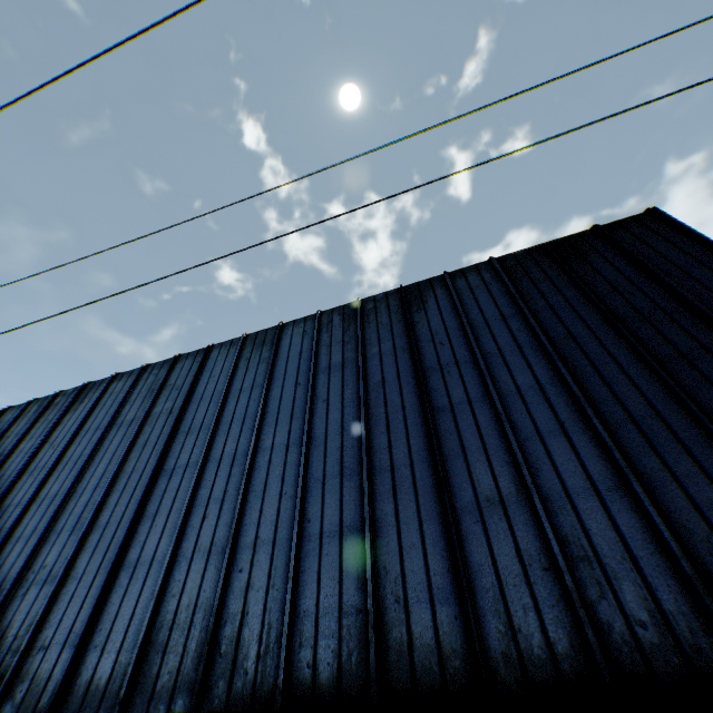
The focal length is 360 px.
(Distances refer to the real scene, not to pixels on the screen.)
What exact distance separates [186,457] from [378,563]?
5971 millimetres

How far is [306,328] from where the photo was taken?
1176 cm

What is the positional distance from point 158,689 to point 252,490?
336 cm

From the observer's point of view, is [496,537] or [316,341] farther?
[316,341]

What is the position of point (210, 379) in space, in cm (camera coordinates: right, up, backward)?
(-476, -74, -1159)

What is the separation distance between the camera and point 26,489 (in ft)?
35.4

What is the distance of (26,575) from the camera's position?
845cm

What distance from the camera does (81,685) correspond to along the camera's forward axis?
6266 millimetres

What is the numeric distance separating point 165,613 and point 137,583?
1.13 m

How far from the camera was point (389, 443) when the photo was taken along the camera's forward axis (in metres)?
7.58

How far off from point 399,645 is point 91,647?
5.93 meters

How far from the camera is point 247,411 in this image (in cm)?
985

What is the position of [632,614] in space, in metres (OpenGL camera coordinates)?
(3.54, -3.31, -4.57)

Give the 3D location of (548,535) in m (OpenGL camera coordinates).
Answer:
(2.90, -2.70, -5.38)

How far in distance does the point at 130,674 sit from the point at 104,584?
2098 millimetres

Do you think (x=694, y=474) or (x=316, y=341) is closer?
(x=694, y=474)

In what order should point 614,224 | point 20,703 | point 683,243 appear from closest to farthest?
point 20,703
point 683,243
point 614,224

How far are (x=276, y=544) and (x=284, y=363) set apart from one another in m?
5.24

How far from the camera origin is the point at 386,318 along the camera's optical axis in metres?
10.7

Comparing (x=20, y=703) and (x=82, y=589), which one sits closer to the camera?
(x=20, y=703)

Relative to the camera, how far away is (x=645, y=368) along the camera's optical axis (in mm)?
6824

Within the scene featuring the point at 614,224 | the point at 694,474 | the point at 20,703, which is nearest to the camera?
the point at 694,474

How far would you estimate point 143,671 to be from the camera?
609 cm
